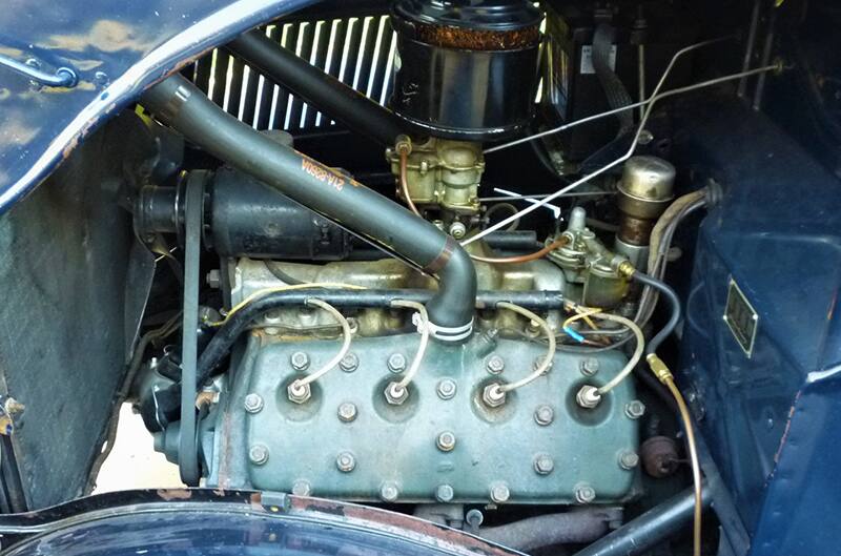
depth reading for the grille at [321, 50]: 1.8 metres.
measured depth of the cable at [421, 347]: 1.6 metres.
camera-to-yellow wire at [282, 288] distance: 1.7 metres.
lens-to-black rubber hose at [325, 194] distance: 1.5 metres.
